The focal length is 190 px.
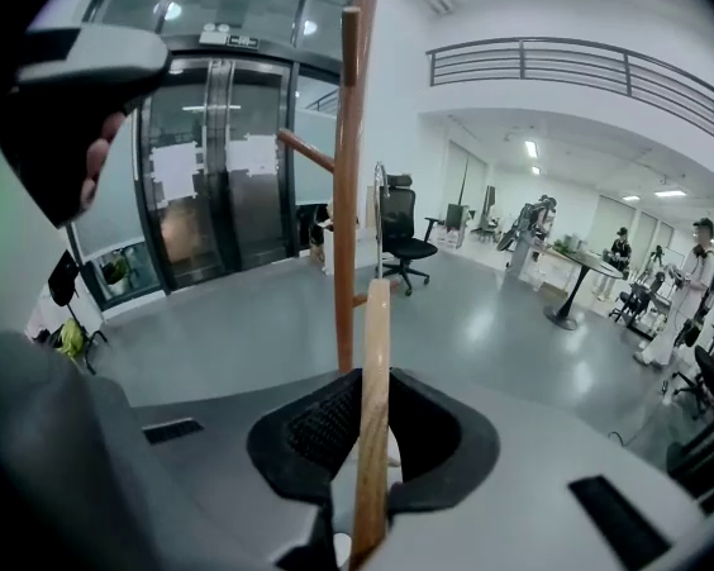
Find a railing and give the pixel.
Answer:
(601, 69)

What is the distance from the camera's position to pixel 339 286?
292 mm

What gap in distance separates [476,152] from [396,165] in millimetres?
4138

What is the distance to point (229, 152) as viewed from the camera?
1.69m

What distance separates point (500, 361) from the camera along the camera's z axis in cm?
118.4

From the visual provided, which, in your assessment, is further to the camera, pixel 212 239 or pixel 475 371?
pixel 212 239

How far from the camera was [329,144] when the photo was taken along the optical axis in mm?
2370

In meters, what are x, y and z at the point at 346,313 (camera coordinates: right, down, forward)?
(-0.018, 0.047, 0.320)

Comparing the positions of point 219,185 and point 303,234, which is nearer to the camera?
point 219,185

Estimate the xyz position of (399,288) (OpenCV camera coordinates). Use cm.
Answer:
(49.3, 3.3, 219.4)

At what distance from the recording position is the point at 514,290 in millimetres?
2195

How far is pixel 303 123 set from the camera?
2005 millimetres

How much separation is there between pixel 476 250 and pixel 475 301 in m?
2.99

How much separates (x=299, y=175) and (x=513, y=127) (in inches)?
158.48

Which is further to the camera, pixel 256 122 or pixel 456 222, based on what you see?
pixel 456 222

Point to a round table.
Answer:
[562, 313]

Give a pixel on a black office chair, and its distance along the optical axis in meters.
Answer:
(401, 241), 2.148 meters

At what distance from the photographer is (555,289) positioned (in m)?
2.20

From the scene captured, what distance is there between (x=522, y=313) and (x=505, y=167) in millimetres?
6526

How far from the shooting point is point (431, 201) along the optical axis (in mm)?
3977
